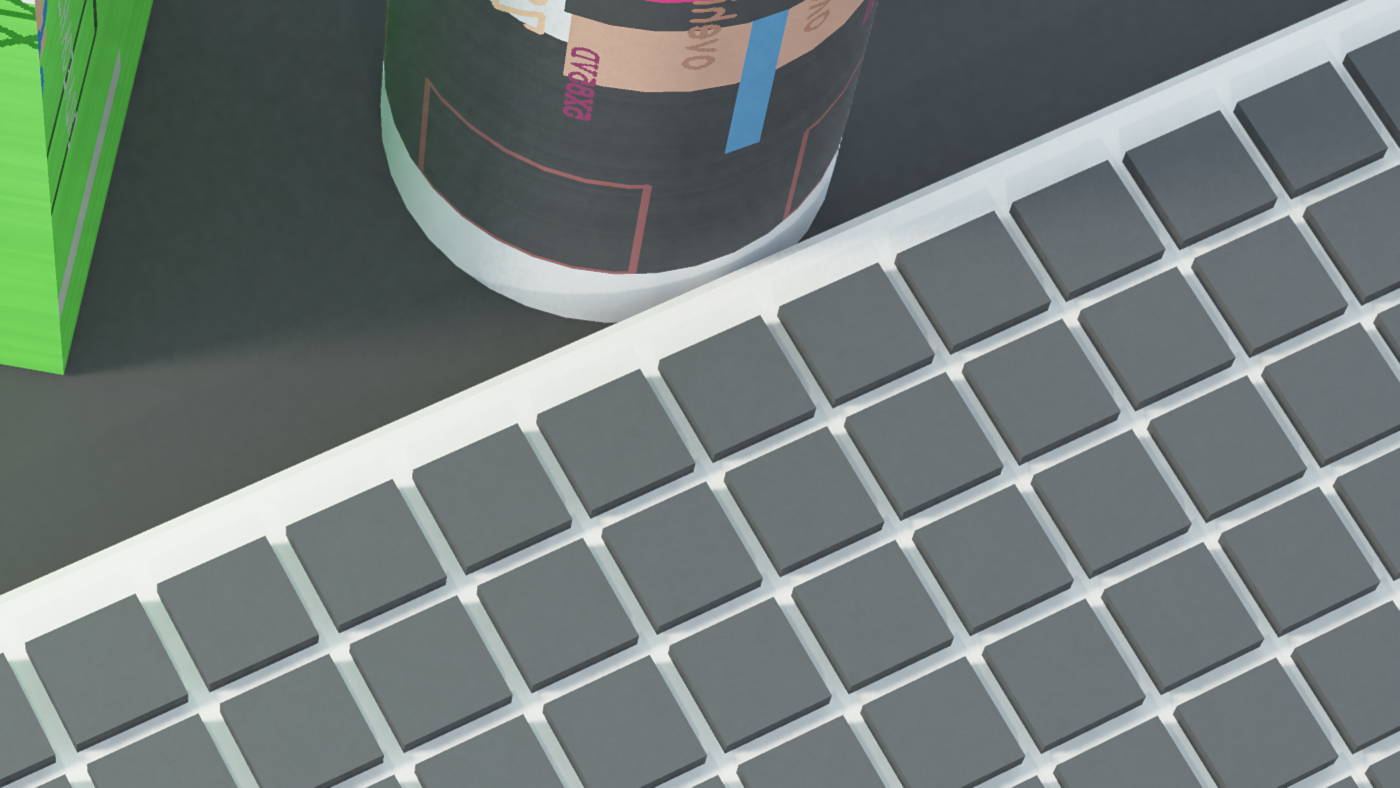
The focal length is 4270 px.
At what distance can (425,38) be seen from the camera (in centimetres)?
56.8

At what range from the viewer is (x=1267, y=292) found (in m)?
0.60

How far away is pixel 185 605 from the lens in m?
0.56

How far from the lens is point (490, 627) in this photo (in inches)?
22.45

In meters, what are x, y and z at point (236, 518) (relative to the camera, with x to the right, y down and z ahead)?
(-0.062, 0.017, 0.574)

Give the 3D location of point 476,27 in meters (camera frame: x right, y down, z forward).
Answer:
(-0.029, -0.047, 0.551)

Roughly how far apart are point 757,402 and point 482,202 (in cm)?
4.7

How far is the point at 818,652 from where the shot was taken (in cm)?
57.3

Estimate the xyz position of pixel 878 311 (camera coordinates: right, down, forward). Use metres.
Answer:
(0.025, -0.011, 0.594)

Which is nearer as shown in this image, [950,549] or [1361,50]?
[950,549]

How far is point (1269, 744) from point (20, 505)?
0.568 ft

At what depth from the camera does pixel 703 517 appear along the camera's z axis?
0.58 m

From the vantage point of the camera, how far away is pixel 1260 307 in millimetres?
600

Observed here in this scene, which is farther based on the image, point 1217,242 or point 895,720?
point 1217,242

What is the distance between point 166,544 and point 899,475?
0.327 feet

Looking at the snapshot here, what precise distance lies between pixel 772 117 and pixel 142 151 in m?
0.10

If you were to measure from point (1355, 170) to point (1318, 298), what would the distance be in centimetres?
2.4

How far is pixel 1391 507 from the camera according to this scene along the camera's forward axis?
0.59 meters

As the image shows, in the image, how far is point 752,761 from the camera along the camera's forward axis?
1.845 feet

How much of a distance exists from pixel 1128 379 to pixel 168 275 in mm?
136
